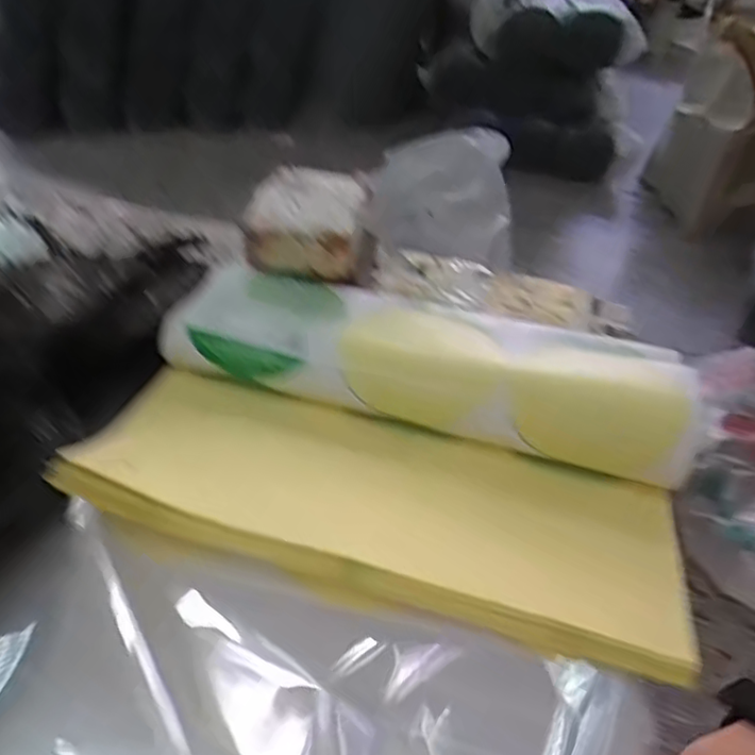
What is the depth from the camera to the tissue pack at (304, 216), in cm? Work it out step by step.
Edge pixels: (242, 223), (361, 223)
True size parallel to the image plane ≈ 13.1 cm
Size in pixels = 361 - 242 = 119 px
Focal length ≈ 670 px
Depth = focal length * true size / size in pixels = 670 * 13.1 / 119 = 73.8 cm
